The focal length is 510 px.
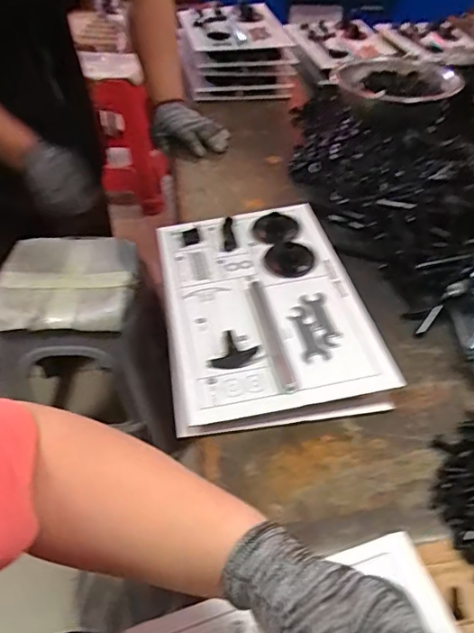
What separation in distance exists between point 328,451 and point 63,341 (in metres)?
0.733

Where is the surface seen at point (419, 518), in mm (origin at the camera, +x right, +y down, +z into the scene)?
(167, 185, 443)

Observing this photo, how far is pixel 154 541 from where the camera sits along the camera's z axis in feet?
0.919

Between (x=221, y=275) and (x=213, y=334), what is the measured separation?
4.53 inches

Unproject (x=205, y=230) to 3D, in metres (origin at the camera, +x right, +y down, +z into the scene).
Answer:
(-0.044, -0.125, 0.761)

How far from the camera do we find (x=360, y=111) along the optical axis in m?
0.919

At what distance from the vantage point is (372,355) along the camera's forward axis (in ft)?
1.806

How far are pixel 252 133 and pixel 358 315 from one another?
2.065ft

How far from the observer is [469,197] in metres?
0.694

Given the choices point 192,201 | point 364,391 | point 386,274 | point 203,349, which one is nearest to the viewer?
point 364,391

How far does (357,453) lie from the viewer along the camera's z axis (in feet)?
1.627

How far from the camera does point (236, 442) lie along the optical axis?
20.00 inches

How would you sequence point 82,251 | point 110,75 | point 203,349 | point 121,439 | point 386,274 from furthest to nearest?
point 110,75 → point 82,251 → point 386,274 → point 203,349 → point 121,439

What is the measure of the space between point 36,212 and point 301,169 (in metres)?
0.850

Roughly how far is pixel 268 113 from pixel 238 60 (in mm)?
130

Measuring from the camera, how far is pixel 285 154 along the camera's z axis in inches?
39.72

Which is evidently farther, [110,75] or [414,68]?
[110,75]

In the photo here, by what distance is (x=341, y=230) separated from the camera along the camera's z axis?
2.647 feet

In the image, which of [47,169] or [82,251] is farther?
[82,251]

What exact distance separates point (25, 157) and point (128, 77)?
1.223m

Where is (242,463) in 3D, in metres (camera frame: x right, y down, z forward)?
(0.006, 0.145, 0.489)

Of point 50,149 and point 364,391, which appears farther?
point 50,149

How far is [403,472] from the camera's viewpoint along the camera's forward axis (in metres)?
0.478
